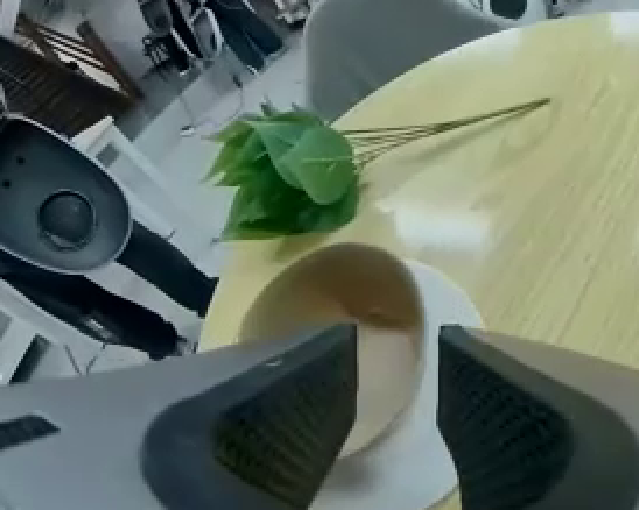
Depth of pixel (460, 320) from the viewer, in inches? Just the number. 7.5
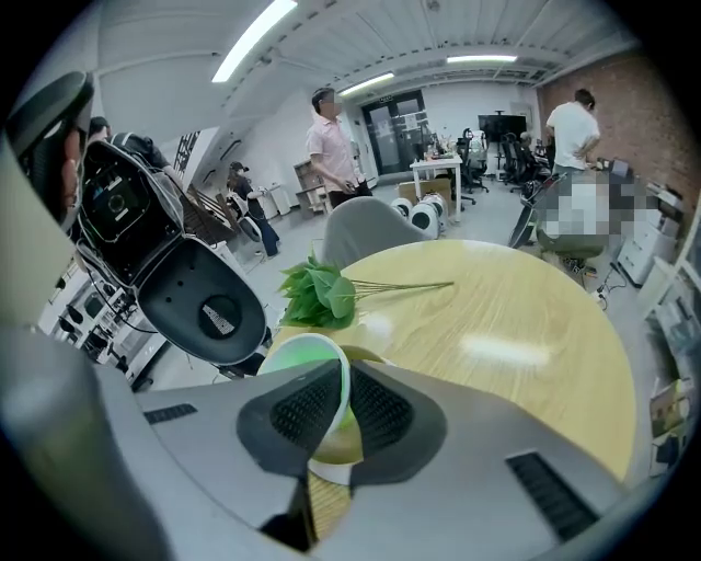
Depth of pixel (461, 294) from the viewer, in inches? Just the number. 9.7
